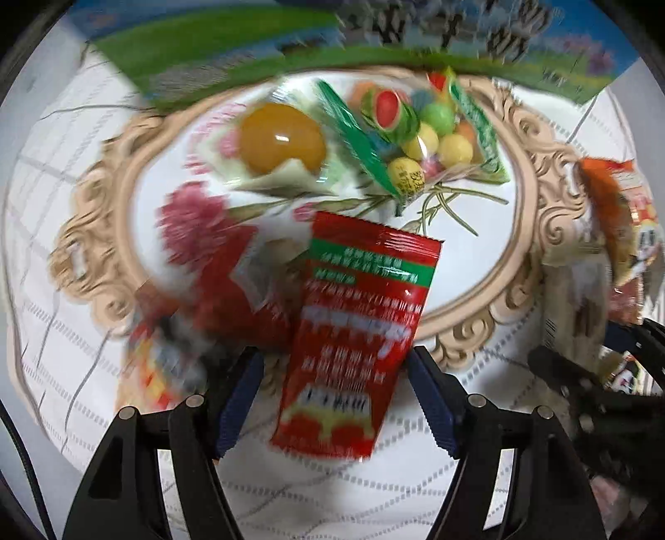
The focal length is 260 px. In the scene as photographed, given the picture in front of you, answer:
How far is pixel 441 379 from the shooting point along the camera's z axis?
83mm

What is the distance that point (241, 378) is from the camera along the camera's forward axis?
0.086 m

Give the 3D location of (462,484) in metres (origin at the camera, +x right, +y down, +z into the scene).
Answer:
(0.029, 0.046, 0.038)

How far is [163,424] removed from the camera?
0.198 feet

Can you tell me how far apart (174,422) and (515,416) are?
0.354 ft

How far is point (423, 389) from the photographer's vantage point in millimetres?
88

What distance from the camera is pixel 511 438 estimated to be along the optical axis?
5.4 centimetres

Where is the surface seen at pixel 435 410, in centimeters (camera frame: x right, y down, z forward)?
(3.5, 4.5, 7.6)

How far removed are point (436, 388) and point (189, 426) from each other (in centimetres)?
8.2

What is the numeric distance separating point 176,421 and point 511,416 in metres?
0.106

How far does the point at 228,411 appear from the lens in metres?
0.070

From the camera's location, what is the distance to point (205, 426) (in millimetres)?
62

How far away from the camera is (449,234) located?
133mm

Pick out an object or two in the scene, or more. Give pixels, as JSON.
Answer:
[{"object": "red sauce-style packet", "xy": [358, 332]}, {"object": "orange jelly cup", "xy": [283, 139]}, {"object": "ornate oval tray", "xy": [515, 233]}]
